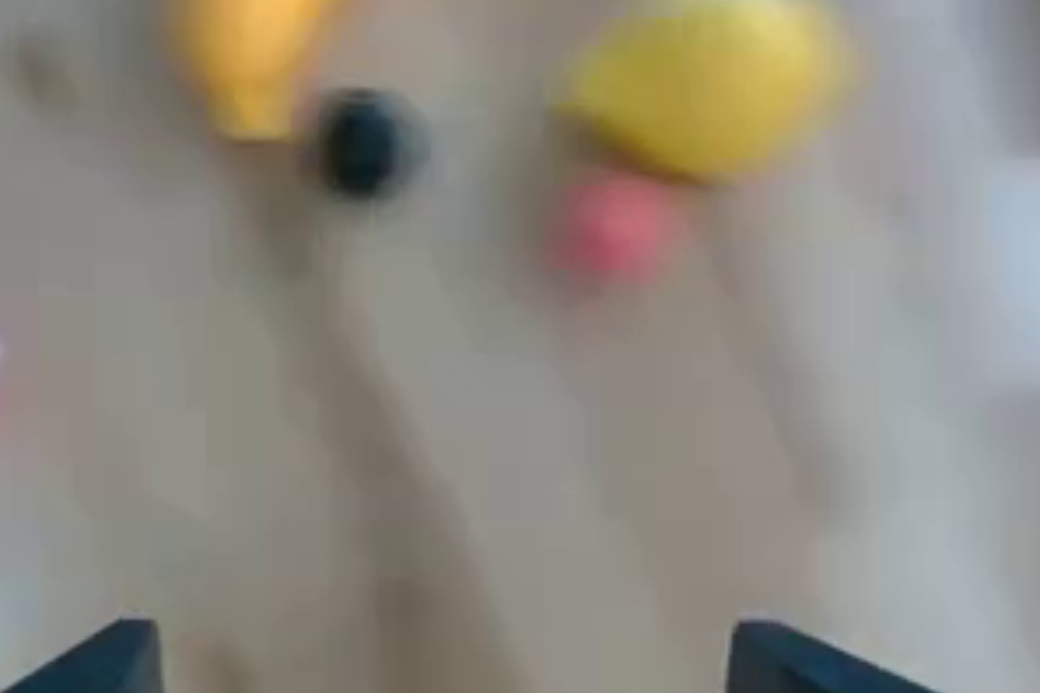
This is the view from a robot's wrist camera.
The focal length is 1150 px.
1. Suppose I mirror this picture across its vertical axis. Would the dark berry seen at (362, 117) then appear on the left or right?
A. right B. left
A.
2. After rotating this photo by 180 degrees, is the pink berry seen at (621, 211) to the right or left of the dark berry seen at (362, 117)?
A. right B. left
B.
